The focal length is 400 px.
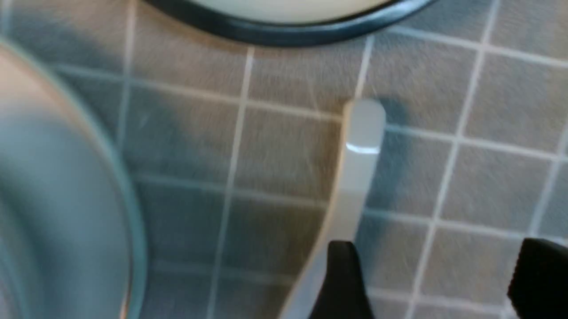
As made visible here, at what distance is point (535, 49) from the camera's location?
0.174m

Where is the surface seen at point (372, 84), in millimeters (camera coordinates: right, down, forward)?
(35, -35, 173)

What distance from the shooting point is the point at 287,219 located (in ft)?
0.609

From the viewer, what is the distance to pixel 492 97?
17.8cm

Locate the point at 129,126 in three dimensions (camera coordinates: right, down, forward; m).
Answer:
(-0.069, -0.017, 0.171)

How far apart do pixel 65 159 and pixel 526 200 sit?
0.204 m

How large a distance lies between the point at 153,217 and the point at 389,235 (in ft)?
0.357

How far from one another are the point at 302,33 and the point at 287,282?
0.372ft

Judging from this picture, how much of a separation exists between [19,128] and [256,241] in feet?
0.351

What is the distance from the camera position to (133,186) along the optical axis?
177mm

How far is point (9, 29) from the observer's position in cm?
15.9

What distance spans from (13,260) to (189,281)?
0.075 m

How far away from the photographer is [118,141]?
0.564 feet

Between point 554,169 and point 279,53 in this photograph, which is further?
point 554,169

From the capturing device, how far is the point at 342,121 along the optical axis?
0.176m

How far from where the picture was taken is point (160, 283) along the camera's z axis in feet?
0.620

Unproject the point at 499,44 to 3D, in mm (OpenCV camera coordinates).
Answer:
(88, -52, 172)

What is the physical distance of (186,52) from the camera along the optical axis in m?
0.165

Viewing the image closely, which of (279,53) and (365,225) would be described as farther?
(365,225)

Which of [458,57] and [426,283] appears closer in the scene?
[458,57]

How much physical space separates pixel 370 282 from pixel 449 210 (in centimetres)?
5.1
